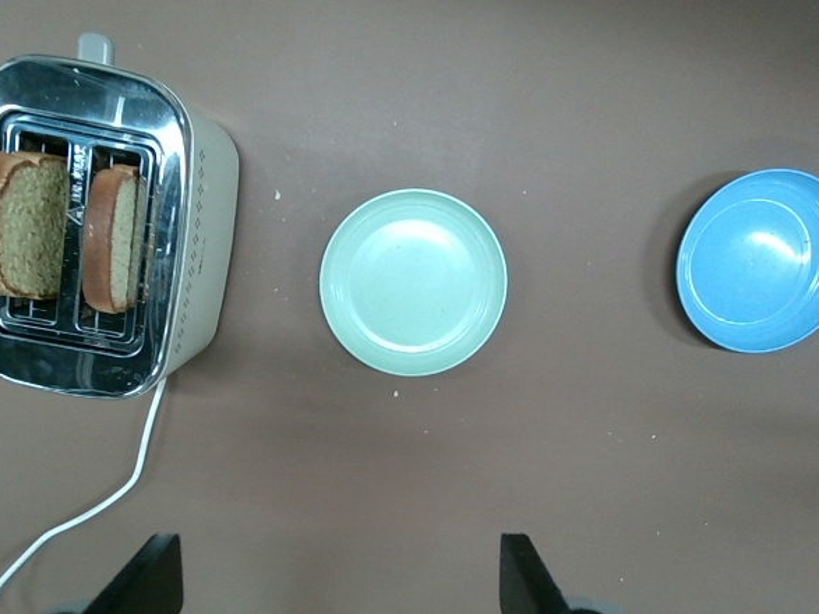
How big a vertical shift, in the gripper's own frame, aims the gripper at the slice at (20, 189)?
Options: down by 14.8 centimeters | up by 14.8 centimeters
up by 14.8 centimeters
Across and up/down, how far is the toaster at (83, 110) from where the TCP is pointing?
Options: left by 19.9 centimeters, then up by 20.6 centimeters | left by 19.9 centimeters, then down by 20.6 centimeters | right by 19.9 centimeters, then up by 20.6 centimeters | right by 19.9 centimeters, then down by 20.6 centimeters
left by 19.9 centimeters, then up by 20.6 centimeters
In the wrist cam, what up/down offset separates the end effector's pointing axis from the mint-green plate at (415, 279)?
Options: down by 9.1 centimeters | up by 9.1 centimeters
up by 9.1 centimeters
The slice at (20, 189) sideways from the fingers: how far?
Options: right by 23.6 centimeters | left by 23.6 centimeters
left by 23.6 centimeters
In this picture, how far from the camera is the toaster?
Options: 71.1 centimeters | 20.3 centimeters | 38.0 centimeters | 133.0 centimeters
38.0 centimeters
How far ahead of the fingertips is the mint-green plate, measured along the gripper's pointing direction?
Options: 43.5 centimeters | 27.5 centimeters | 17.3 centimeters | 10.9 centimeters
43.5 centimeters
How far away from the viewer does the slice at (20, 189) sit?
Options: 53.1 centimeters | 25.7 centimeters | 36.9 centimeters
36.9 centimeters
